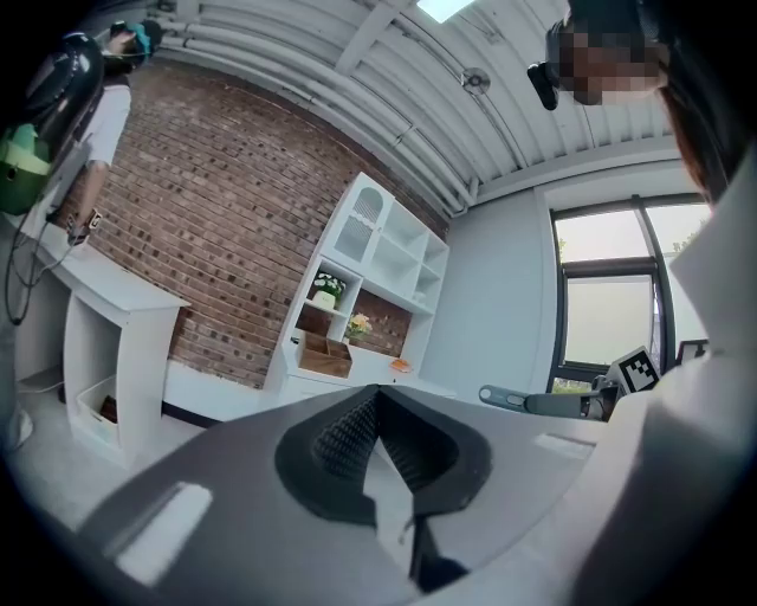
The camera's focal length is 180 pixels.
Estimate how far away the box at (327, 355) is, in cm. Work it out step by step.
Real size ≈ 19.3 cm
Endpoints: (301, 349), (352, 362)
Size in pixels = √((352 - 301)² + (362 - 349)²) = 53 px
Depth = focal length · real size / size in pixels = 180 · 19.3 / 53 = 65.5 cm
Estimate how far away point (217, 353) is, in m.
0.84
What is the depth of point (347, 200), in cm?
99.0
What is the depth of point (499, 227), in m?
1.58
